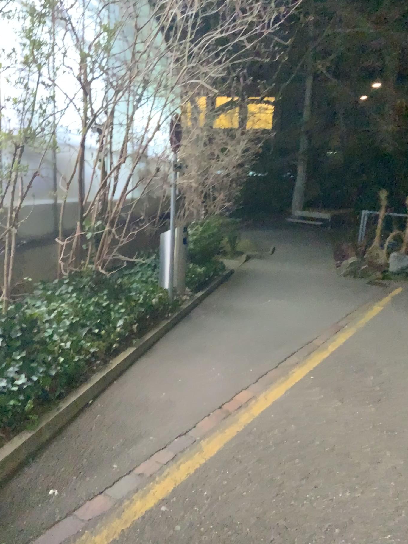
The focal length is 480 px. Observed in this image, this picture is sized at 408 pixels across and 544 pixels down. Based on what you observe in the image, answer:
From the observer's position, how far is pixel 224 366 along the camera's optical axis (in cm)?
427

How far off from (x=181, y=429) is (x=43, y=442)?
2.85ft

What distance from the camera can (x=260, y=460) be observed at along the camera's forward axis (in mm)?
2840

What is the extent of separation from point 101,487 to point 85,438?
495 mm

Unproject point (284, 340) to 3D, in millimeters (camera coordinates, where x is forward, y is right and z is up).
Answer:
(5008, 846, -719)

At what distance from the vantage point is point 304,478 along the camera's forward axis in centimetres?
268

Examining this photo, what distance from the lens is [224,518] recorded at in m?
2.32

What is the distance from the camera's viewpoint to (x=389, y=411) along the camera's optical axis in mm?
3564

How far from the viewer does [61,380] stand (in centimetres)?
333

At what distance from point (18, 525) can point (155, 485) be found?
69 cm

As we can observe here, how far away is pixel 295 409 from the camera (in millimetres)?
3535

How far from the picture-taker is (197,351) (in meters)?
4.60

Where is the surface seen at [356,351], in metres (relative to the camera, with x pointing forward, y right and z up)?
(4.81, 1.53, -0.80)

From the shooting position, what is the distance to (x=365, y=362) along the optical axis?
178 inches

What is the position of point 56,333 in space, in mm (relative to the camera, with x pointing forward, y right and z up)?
(3634, -1124, -472)

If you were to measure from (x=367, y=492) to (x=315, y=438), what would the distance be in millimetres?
567

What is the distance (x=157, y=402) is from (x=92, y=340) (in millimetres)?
843

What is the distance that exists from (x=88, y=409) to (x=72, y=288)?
1594 millimetres
